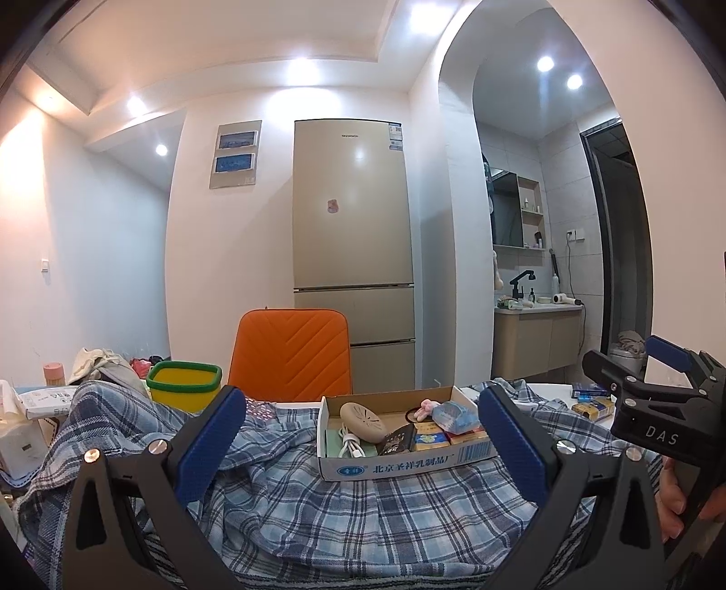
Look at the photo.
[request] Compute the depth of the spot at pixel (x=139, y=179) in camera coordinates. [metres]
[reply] 2.26 meters
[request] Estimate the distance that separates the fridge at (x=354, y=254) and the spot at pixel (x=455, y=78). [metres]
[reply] 1.28 meters
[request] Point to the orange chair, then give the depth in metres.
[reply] (x=290, y=355), 0.74 meters
